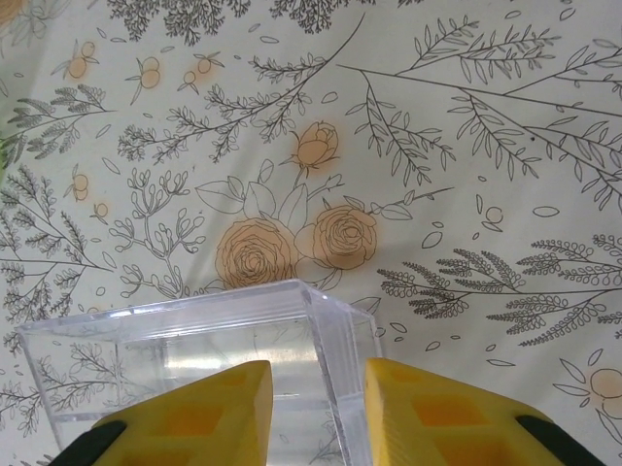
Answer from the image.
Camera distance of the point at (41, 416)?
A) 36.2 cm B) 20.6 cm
B)
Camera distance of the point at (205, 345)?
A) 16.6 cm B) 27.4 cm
A)
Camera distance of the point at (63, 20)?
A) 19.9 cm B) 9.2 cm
A)
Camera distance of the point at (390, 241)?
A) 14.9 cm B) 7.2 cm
A)
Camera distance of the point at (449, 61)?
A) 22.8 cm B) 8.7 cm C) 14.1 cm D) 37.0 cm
C)
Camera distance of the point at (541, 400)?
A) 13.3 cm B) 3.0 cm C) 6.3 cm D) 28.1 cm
A)
